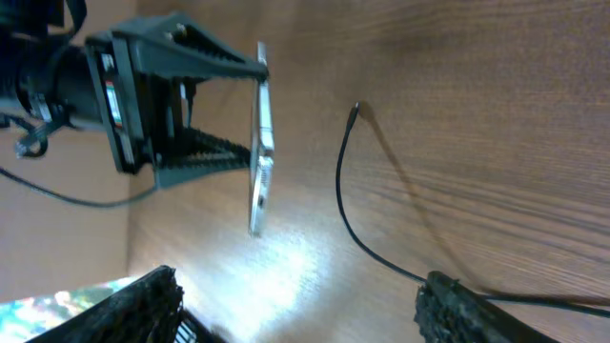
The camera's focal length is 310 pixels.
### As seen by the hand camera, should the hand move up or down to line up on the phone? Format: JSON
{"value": "up"}

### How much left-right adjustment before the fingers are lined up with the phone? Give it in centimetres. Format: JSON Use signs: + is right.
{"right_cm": -1.9}

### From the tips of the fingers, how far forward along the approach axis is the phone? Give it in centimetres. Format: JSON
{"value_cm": 7.2}

